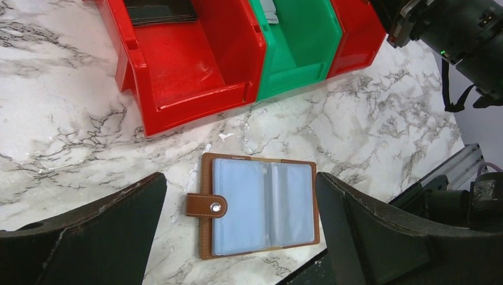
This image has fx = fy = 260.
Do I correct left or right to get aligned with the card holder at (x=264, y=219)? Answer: right
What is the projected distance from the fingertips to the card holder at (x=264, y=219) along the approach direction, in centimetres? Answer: 3.6
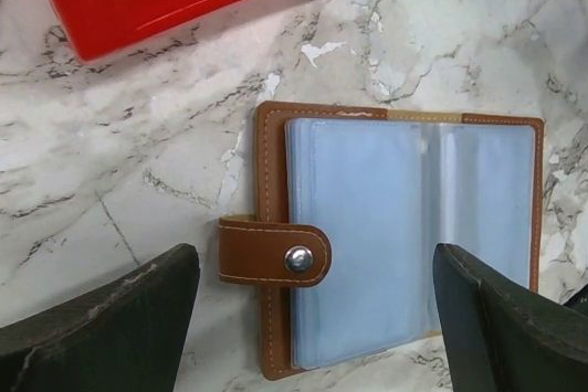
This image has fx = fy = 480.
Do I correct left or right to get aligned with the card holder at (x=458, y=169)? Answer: right
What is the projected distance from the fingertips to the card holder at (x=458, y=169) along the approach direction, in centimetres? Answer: 6.5
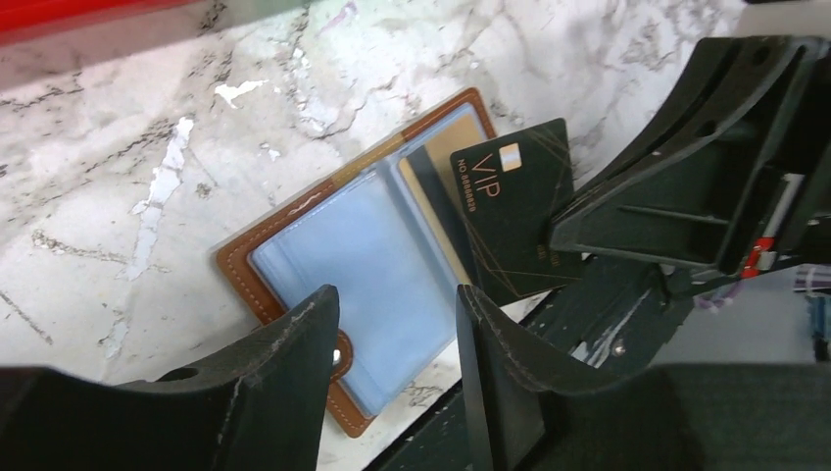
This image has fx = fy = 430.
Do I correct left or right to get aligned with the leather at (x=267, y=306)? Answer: left
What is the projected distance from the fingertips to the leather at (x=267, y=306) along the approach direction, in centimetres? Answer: 0.7
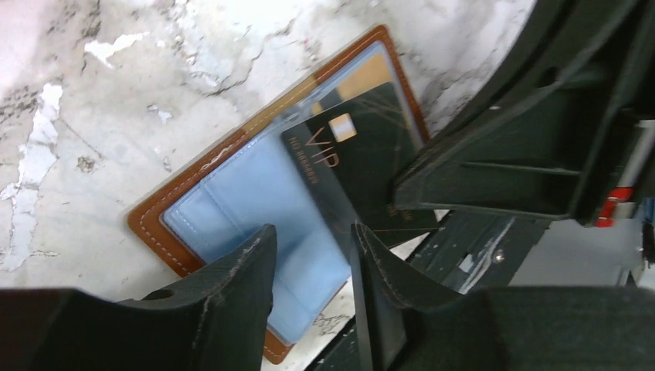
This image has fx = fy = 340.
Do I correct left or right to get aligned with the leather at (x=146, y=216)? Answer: left
